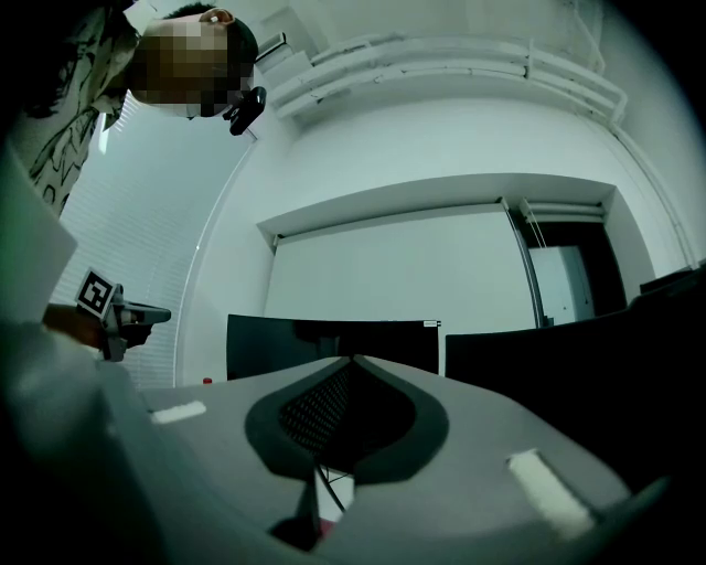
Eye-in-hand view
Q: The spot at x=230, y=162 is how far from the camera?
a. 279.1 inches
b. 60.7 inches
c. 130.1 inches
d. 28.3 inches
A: d
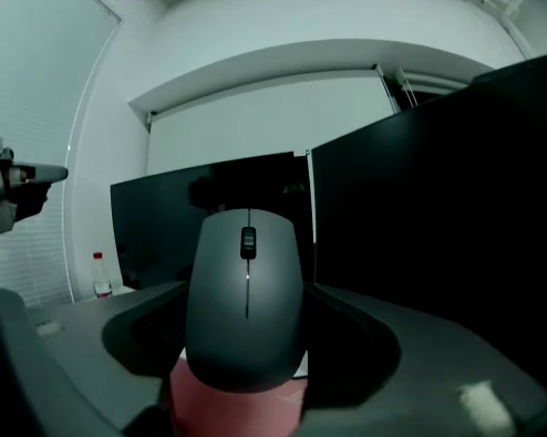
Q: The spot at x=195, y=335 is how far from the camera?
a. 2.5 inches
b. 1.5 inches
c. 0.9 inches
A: a
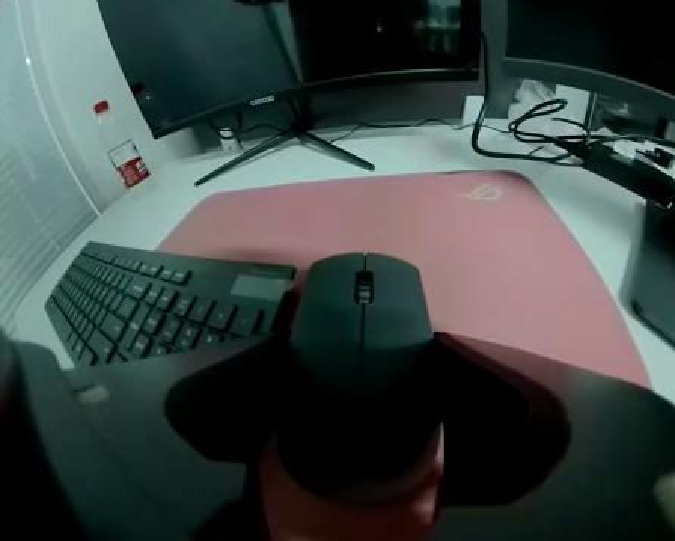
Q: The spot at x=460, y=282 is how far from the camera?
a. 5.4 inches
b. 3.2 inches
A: a
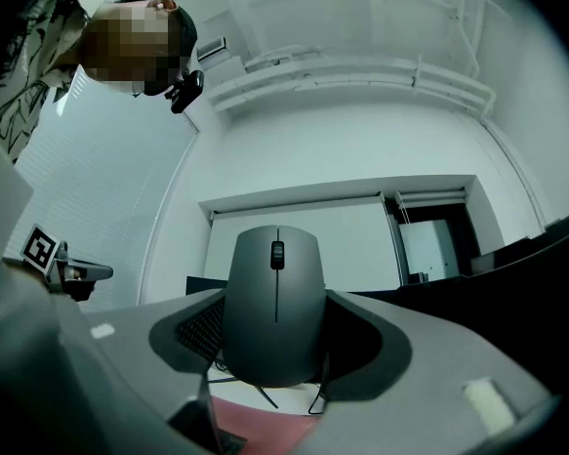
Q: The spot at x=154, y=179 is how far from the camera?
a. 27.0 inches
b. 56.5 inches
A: a
